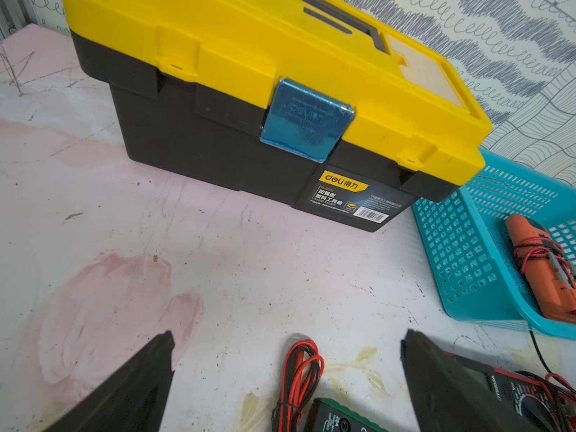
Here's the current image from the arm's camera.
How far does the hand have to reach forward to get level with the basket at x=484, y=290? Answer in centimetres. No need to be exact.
13 cm
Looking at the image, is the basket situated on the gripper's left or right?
right
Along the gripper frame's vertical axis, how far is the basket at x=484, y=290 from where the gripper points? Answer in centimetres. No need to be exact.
10 cm down
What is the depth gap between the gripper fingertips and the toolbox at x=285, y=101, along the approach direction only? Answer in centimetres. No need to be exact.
14 cm
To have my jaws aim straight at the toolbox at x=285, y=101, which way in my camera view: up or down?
up
